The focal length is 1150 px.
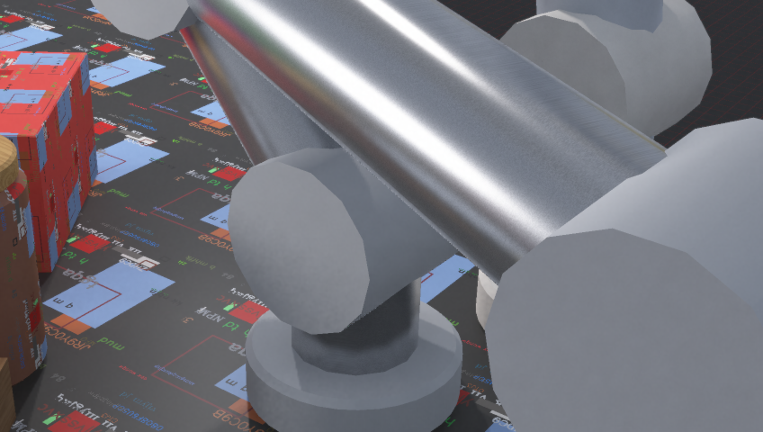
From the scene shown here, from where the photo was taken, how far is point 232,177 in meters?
0.936

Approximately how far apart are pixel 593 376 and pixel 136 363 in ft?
1.390

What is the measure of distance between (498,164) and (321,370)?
10.96 inches

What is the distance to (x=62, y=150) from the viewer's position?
81.6 cm

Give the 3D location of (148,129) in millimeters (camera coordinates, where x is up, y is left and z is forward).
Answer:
(77, 205, 1018)

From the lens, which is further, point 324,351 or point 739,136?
point 324,351

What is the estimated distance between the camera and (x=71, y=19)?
4.210ft

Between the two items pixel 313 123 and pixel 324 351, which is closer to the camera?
pixel 313 123

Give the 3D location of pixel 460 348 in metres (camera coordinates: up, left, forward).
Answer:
(-0.077, -0.046, 0.668)

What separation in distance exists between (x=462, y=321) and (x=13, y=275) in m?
0.283

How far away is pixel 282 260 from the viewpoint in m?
0.605

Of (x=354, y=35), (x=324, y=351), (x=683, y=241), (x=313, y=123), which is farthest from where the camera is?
(x=324, y=351)

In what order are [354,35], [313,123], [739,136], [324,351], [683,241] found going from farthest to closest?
1. [324,351]
2. [313,123]
3. [354,35]
4. [739,136]
5. [683,241]

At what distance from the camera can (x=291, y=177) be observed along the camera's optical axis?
57.8cm

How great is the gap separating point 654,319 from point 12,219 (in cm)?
42.1

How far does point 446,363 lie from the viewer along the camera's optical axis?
0.650m

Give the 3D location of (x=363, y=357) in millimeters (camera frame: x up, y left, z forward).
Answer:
(-78, 10, 633)

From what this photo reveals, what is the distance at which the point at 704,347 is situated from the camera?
310 millimetres

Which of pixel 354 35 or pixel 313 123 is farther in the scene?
pixel 313 123

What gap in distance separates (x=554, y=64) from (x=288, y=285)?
19.1cm

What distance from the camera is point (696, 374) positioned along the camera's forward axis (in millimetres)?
314

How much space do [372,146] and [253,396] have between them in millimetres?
253

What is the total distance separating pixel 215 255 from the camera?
82.2cm
